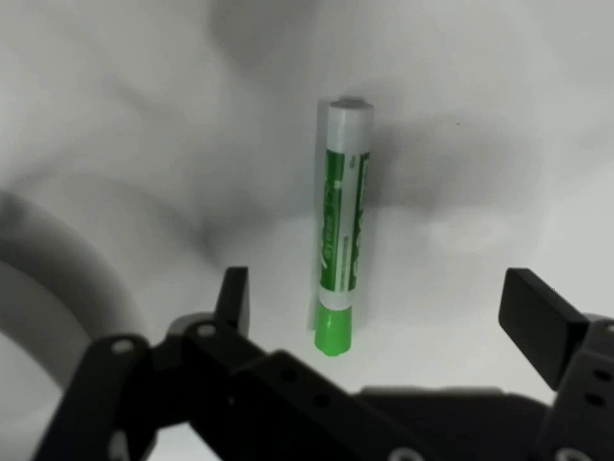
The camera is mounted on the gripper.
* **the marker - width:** 0.017 m.
